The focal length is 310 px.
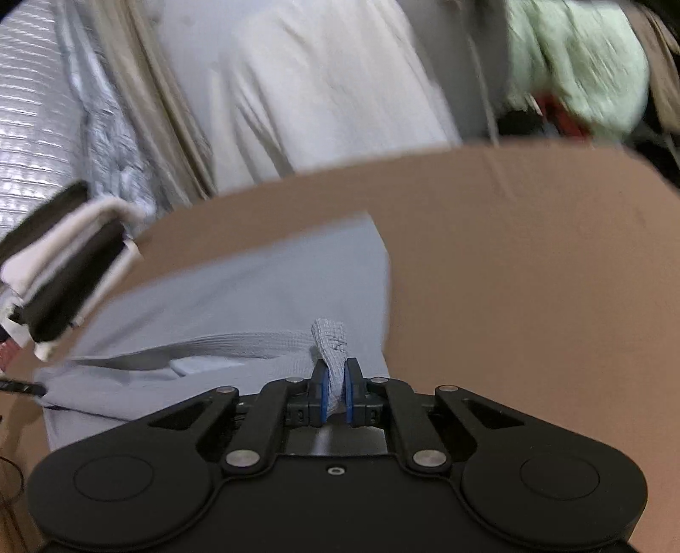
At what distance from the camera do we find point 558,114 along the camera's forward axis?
2.199 feet

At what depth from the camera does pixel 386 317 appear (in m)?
0.247

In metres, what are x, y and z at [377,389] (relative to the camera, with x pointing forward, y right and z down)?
(0.100, 0.013, 0.030)

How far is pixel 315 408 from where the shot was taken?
94 millimetres

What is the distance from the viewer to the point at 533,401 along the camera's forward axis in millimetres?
152

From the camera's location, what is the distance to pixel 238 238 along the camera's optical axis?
1.647 feet

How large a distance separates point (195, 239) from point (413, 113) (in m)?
0.637

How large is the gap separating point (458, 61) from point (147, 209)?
1.315 m

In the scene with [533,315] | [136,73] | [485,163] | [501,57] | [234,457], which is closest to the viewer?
[234,457]

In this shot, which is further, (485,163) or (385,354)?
(485,163)

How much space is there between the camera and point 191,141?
1.198m

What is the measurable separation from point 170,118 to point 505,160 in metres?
1.366

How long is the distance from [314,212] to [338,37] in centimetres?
63.0

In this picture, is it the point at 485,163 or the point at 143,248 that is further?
the point at 143,248

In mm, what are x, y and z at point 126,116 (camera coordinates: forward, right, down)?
(957, -898, -771)

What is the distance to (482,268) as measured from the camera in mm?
259

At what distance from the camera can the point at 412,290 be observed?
26.5cm

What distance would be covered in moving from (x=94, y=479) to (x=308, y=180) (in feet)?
2.200

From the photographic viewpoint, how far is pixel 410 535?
0.038m

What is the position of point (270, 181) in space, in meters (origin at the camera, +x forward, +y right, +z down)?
(0.763, -0.172, -0.298)

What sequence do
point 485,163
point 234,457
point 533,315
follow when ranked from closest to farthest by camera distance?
point 234,457, point 533,315, point 485,163

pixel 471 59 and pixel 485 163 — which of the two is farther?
pixel 471 59

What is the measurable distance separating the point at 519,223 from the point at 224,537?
1.161ft
